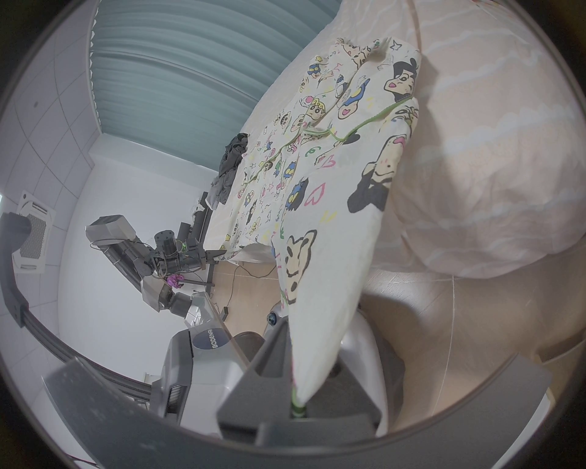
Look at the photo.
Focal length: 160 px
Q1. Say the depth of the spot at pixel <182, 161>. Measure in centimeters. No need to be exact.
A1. 227

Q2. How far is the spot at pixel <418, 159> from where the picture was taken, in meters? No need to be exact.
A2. 0.10

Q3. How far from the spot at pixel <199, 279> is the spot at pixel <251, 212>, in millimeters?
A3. 2729

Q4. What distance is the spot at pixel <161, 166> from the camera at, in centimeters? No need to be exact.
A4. 206

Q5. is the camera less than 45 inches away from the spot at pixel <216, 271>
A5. no

